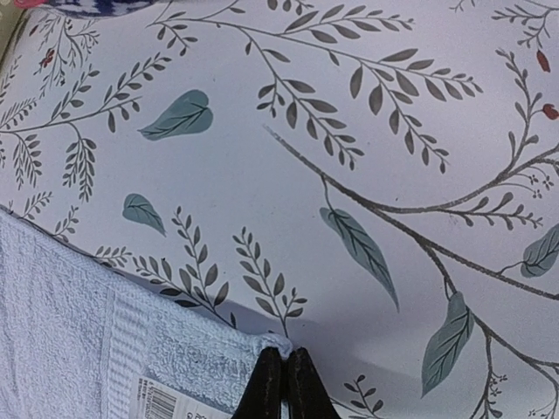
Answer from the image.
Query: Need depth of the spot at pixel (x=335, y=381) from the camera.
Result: 0.092 m.
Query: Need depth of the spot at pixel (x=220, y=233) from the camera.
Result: 0.101 m.
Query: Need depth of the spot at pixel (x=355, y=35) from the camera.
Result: 0.095 m.
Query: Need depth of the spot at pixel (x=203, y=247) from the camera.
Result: 0.102 m.
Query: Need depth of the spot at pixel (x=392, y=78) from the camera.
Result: 0.092 m.
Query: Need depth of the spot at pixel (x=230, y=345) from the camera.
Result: 0.098 m.
